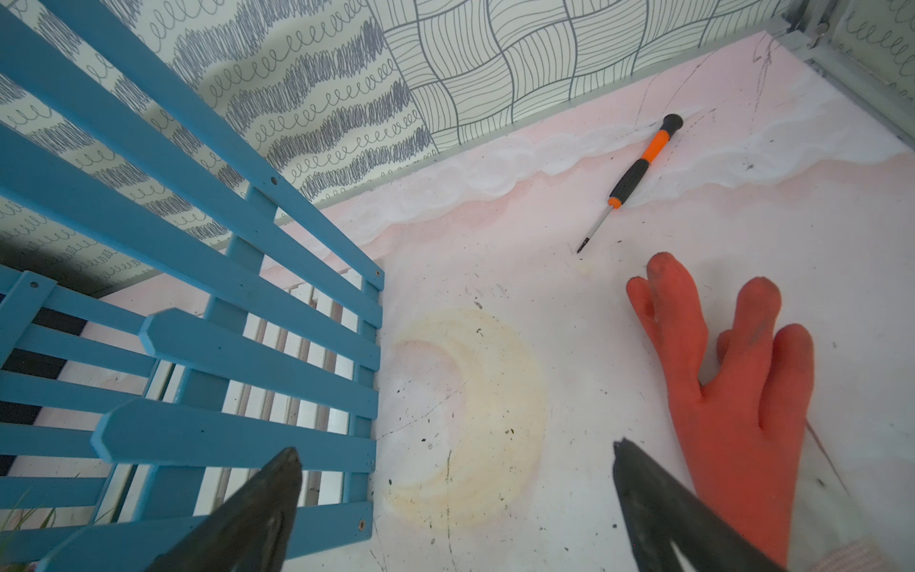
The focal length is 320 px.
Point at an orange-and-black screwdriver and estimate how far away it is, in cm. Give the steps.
Location: (672, 124)
Endpoints: (579, 247), (677, 115)
Apparent span = √((677 - 579)² + (247 - 115)²) = 164 px
True span ≈ 13.7 cm
Depth = focal length · true span / apparent span = 320 · 13.7 / 164 = 26.7 cm
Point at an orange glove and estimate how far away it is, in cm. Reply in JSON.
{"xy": [741, 418], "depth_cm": 16.1}
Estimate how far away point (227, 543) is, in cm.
6.7
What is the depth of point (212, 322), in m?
0.17
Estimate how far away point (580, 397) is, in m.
0.22
